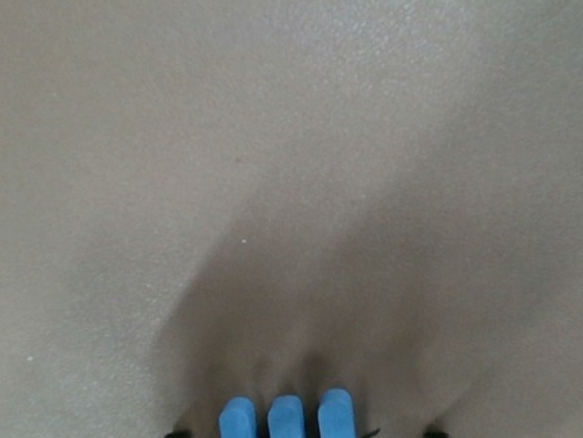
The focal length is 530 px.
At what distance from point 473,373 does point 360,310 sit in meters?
0.04

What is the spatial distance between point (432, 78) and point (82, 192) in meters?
0.10

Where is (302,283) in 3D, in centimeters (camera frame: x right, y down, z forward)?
(0.3, 1.7, 14.0)

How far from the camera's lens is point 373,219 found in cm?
13.6

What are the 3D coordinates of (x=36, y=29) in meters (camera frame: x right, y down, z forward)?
(-0.063, -0.047, 0.141)

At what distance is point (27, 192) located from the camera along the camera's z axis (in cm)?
14.7

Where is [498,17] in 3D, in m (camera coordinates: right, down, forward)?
(0.050, -0.049, 0.127)

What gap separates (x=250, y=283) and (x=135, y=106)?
54 millimetres

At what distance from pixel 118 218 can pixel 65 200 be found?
0.048 feet

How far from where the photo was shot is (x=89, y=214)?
0.14 meters

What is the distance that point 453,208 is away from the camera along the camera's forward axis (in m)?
0.13

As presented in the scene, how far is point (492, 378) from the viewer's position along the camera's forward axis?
137 mm

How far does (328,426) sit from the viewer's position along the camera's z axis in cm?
13.6

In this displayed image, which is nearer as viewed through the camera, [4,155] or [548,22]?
[548,22]

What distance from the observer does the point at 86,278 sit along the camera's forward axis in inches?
5.82

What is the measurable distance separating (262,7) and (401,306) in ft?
0.27

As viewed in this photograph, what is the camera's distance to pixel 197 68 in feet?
0.45

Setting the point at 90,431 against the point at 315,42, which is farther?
the point at 90,431

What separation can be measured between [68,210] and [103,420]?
61mm

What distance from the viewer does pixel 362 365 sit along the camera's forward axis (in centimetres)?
14.1
